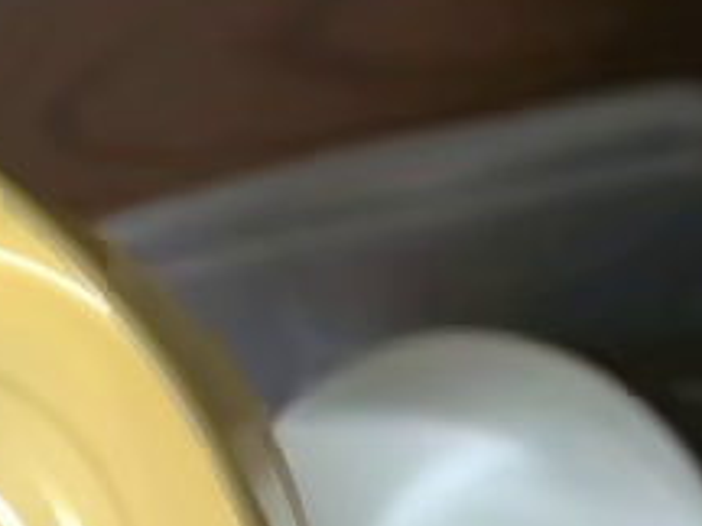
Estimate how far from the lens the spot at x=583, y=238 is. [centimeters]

It's 26.5 cm away.

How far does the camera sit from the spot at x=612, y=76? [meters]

Maybe 0.275 m.

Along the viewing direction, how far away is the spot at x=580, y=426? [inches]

Depth: 7.9 in.

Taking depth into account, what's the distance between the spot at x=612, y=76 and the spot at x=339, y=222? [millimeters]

Close to 86 mm.

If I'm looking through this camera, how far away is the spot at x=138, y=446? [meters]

Roughly 0.122 m.

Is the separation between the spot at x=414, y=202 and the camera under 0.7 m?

Yes

